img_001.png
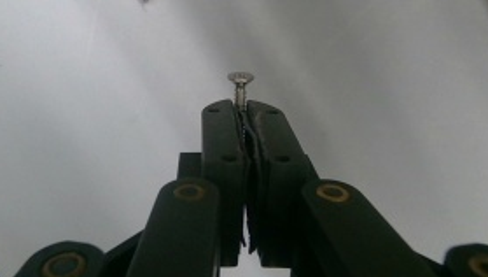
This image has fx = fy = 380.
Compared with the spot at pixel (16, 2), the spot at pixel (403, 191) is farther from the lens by 1.5 in.
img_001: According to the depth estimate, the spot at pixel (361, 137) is 7.4 in from the camera.
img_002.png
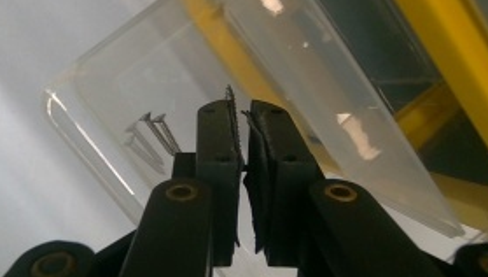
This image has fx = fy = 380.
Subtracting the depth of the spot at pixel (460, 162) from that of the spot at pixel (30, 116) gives 4.0 in.
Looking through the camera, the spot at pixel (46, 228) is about 11.1 in away.
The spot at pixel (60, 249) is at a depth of 2.3 in.
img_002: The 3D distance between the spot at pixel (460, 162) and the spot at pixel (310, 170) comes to 4.5 in.
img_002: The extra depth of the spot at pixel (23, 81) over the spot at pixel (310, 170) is 7.2 in.
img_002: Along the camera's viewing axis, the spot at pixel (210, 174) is 3.2 in out.
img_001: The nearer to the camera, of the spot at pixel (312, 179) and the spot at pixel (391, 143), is the spot at pixel (312, 179).
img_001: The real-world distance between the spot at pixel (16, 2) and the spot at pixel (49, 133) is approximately 2.4 in.
